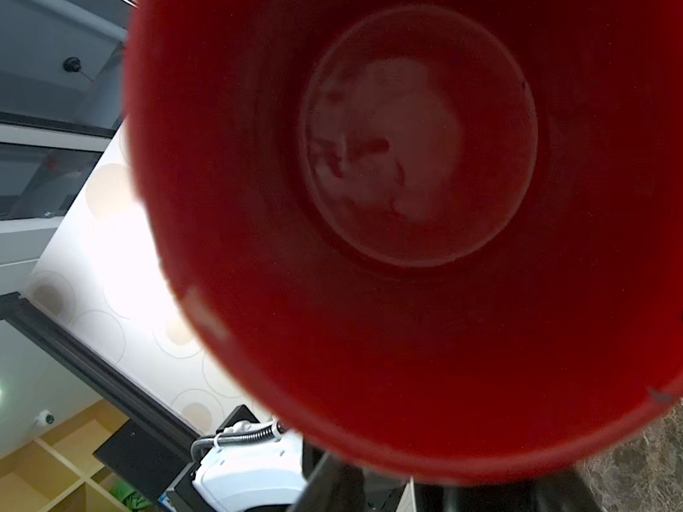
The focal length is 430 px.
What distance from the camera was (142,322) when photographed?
2.925 ft

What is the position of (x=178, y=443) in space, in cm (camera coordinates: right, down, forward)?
(-26.1, 29.4, 87.0)

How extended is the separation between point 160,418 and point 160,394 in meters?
0.04

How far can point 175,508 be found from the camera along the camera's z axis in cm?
44.0

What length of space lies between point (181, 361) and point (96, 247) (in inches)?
9.55

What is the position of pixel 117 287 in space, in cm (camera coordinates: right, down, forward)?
(-38.0, 4.4, 89.4)

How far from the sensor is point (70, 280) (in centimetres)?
91.6

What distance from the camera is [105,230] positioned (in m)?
0.88

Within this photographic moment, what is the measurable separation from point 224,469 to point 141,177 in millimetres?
386

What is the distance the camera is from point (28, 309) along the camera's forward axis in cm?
93.2

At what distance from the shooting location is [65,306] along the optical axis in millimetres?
926

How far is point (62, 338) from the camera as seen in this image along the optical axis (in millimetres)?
921

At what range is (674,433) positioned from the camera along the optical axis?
484 mm

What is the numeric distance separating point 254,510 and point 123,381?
0.58 m

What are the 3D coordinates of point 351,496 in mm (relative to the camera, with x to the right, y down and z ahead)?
(3, 39, 83)

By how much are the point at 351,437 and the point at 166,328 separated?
2.864 feet

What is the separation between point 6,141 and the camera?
2.12m
